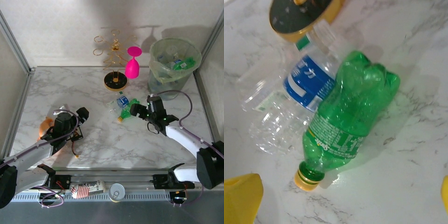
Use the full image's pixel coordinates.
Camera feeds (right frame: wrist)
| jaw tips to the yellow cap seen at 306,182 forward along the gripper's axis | 83 mm |
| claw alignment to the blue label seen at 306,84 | left: 49 mm; up: 18 mm |
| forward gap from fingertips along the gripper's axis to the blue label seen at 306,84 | 121 mm |
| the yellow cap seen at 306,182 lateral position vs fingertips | left: 51 mm |
